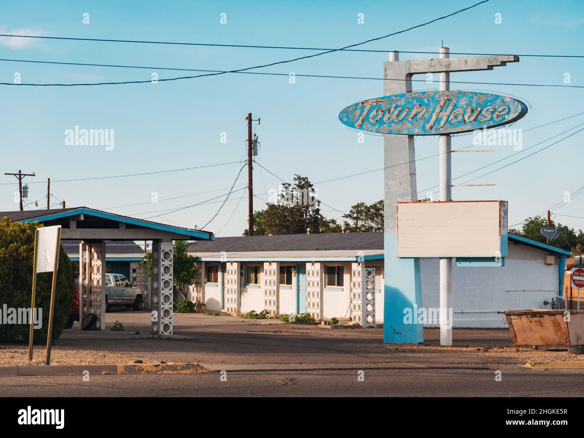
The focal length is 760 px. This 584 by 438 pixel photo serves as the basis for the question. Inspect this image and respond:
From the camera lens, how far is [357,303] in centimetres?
2879

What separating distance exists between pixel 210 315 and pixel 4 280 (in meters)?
17.9

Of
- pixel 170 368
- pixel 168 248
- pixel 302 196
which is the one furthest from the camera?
pixel 302 196

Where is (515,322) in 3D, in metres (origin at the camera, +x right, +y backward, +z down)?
(5.85, -19.73, 2.71)

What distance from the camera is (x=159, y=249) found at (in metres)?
21.4

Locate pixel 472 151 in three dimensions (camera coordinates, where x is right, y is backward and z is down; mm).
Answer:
(4724, -19839, -1761)

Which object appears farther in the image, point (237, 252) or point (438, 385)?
point (237, 252)

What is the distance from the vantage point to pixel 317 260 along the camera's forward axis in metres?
30.6

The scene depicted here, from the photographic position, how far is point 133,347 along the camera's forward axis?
17503mm

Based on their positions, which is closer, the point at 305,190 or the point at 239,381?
the point at 239,381

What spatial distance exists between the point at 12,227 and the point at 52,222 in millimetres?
2690

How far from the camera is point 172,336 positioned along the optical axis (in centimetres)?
2141

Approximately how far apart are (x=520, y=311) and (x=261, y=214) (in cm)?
4794

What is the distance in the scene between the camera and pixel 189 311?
3694cm

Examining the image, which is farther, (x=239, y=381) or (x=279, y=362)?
(x=279, y=362)

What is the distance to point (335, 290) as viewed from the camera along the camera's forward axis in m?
30.8

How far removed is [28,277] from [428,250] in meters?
10.2

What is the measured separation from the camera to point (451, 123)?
20.1 m

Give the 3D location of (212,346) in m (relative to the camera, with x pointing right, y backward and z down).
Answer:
(-2.01, -19.05, 3.20)

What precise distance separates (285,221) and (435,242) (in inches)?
1722

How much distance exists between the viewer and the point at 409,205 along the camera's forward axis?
20653mm
